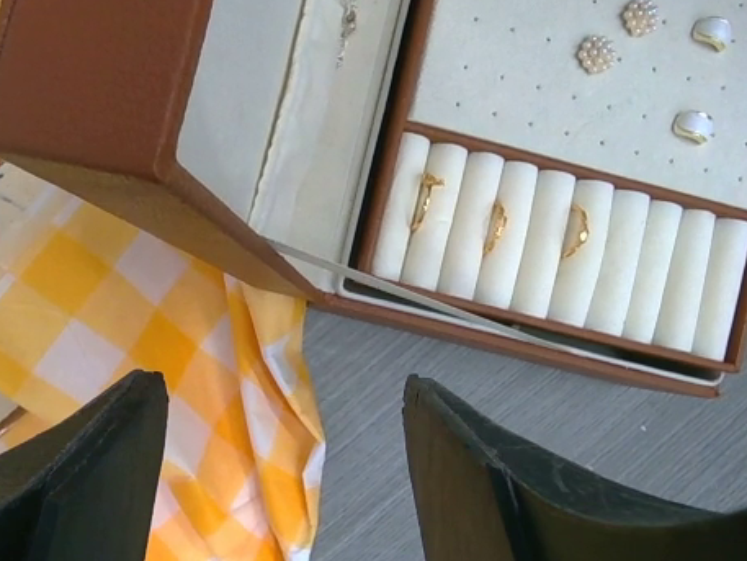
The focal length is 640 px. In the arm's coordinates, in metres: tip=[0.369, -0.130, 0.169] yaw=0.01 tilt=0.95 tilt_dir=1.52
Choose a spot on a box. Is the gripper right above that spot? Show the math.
Box: at (162, 80)
Where the gripper would land: (261, 373)
Offset right in the picture ~ -0.021 m
Offset up in the picture ~ 0.041 m
Picture right, in the arm's axes = (cos(yaw), sin(yaw)) = (cos(0.01), sin(0.01)) = (1.000, 0.010)
Picture up, in the arm's axes = (-sin(yaw), cos(yaw)) = (-0.010, 1.000)
Move = offset right * picture right + offset up * picture up = -0.021 * (1.000, 0.010) + 0.041 * (-0.010, 1.000) = (-0.021, 0.041) m
Goal = tip + move = (0.369, -0.130) + (-0.021, 0.041) = (0.348, -0.089) m
Length of the move = sqrt((-0.021)**2 + 0.041**2) = 0.046 m
Lined up (within 0.02 m)? 0.046 >= 0.02, so no
